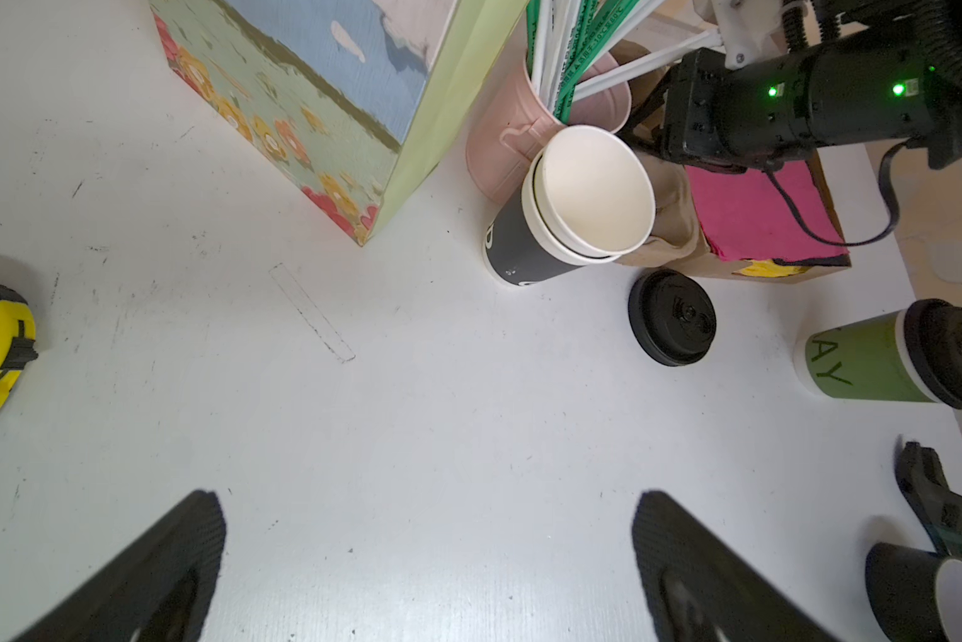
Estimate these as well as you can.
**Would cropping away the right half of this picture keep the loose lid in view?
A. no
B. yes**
A

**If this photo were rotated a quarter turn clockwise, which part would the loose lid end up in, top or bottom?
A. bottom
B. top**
A

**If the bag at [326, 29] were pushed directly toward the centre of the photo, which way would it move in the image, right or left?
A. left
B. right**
B

